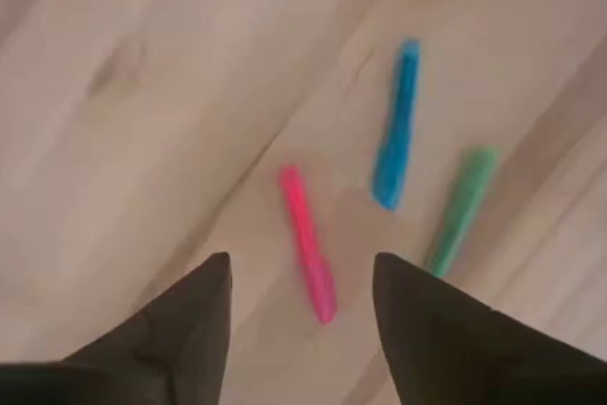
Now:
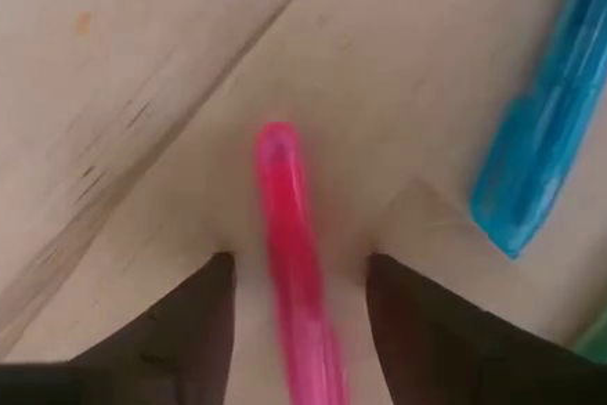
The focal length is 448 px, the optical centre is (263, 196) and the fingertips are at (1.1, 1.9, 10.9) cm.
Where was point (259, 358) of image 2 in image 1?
[293, 283]
